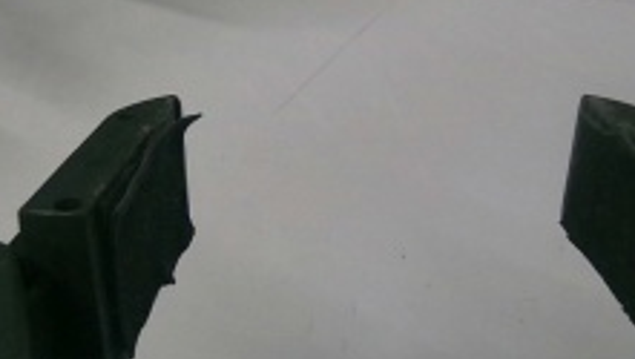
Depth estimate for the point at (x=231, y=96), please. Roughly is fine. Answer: Close to 25 centimetres.
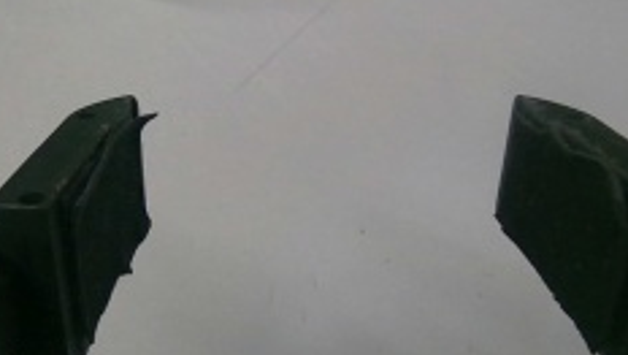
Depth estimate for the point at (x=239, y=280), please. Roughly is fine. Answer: Close to 17 centimetres.
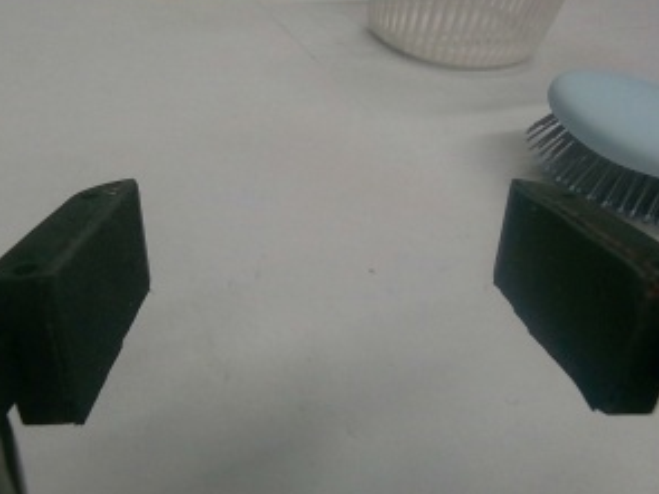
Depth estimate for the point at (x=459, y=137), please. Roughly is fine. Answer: Close to 26 centimetres.
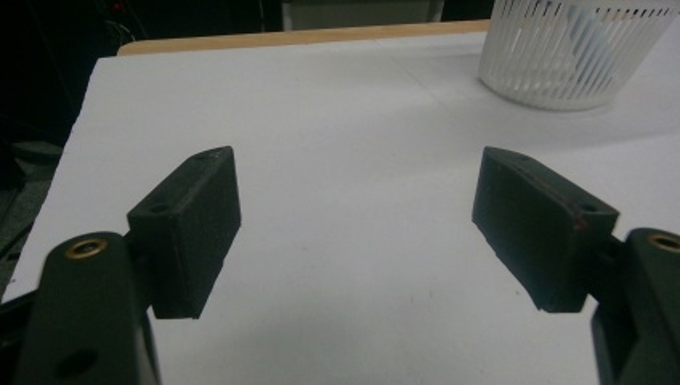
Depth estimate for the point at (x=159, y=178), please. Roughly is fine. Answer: Close to 21 centimetres.
